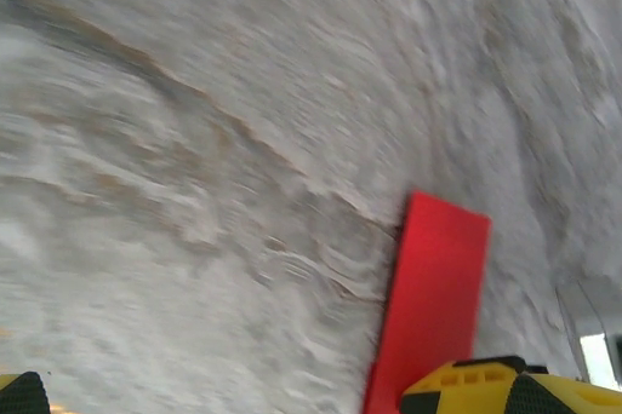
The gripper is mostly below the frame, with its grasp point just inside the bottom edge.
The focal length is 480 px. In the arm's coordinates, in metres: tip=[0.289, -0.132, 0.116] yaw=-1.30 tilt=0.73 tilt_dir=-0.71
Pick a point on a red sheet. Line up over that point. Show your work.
Red sheet: at (435, 294)
Where the gripper would land: (110, 301)
Offset right in the image ~ 0.190 m
Offset up in the image ~ -0.022 m
Image right, in the arm's axes = (cos(yaw), sin(yaw)) = (cos(-1.30), sin(-1.30)) = (0.267, -0.964)
Image up, in the arm's axes = (-sin(yaw), cos(yaw)) = (0.964, 0.267)
Move = offset right * image right + offset up * image up = 0.190 * (0.267, -0.964) + (-0.022) * (0.964, 0.267) = (0.030, -0.189) m
Goal = tip + move = (0.289, -0.132) + (0.030, -0.189) = (0.319, -0.321) m
Length of the move = sqrt(0.030**2 + (-0.189)**2) = 0.191 m
Already lined up (within 0.02 m)? 0.191 >= 0.02, so no
